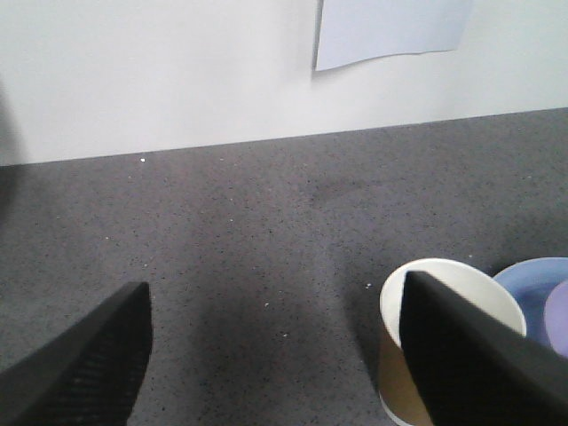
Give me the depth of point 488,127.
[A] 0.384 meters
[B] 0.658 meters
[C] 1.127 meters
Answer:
B
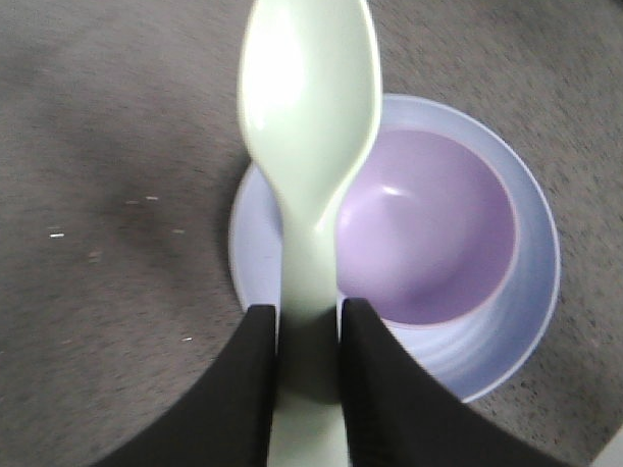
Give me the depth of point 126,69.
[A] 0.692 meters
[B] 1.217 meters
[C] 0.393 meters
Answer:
C
